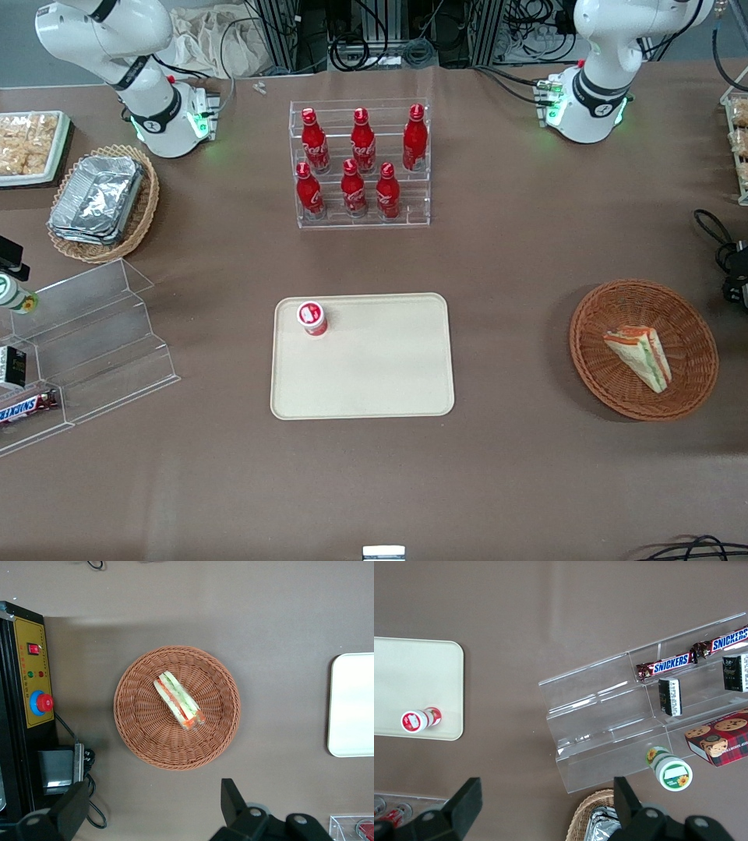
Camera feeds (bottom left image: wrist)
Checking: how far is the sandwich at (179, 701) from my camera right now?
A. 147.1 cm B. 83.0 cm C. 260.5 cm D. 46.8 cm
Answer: D
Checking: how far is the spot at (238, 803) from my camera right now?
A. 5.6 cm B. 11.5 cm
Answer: B
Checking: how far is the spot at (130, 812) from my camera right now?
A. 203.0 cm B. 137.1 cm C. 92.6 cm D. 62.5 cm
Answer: D
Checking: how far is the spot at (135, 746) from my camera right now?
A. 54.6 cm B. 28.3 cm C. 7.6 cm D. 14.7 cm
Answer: A
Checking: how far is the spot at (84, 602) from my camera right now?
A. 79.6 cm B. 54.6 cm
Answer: B
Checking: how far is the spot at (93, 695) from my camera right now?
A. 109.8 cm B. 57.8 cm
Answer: B
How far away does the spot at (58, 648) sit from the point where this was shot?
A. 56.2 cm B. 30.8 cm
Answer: A
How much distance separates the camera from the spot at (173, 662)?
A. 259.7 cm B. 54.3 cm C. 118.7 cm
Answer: B
